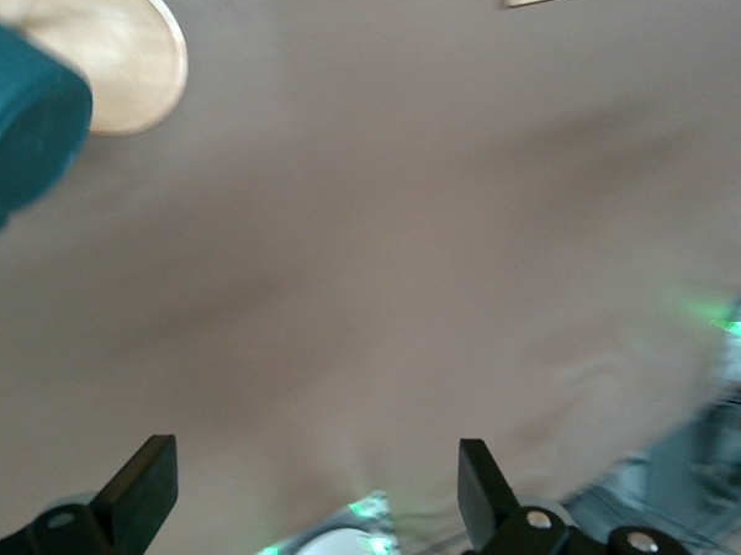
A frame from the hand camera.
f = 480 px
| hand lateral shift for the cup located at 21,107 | left by 5 inches |
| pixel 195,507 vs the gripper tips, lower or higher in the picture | lower |
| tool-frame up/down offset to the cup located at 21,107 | up by 5 inches |
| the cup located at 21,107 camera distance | 8 inches |
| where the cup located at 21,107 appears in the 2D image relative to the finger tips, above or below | above |
